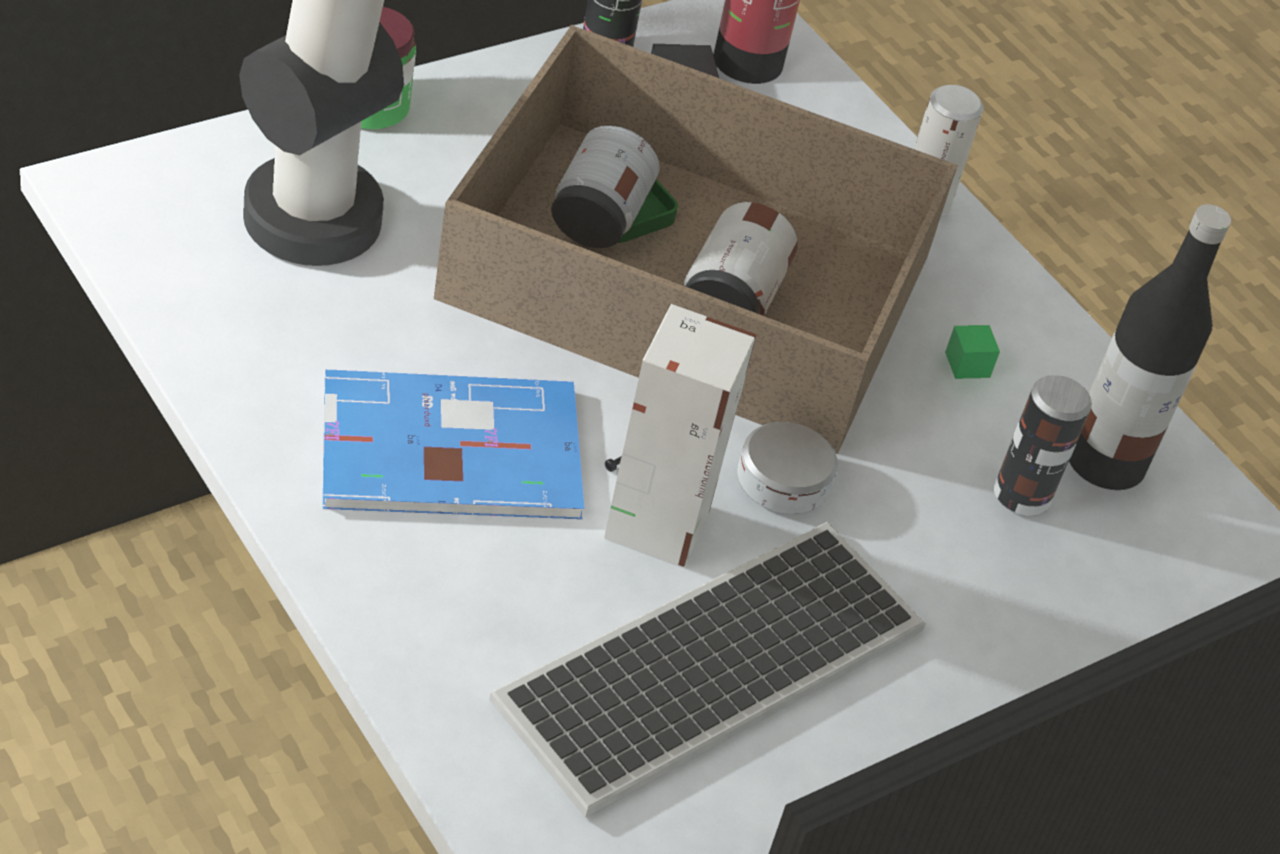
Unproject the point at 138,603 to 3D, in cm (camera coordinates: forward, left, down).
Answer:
(296.9, 63.3, 22.3)

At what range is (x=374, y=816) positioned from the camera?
2807 millimetres

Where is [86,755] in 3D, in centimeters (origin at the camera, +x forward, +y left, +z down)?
(280.3, 65.9, 39.1)

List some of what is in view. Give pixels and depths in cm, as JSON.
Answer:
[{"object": "keyboard", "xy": [704, 667], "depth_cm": 190.8}, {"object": "jar", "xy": [604, 186], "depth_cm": 218.2}]

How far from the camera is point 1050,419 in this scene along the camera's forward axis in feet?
6.60

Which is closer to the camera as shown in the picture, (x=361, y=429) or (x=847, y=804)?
(x=847, y=804)

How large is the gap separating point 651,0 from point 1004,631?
7.247 ft

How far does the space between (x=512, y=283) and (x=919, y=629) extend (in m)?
0.48

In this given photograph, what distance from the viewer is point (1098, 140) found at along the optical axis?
12.883 feet

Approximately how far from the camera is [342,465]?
2001 millimetres

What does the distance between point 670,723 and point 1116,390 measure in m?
0.52

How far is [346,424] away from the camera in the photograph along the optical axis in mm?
2033

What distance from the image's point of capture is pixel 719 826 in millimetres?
1825

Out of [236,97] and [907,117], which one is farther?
[907,117]

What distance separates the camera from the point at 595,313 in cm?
211.3

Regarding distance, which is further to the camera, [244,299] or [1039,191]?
[1039,191]

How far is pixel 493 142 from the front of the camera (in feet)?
7.07

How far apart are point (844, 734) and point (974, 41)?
2.38 meters
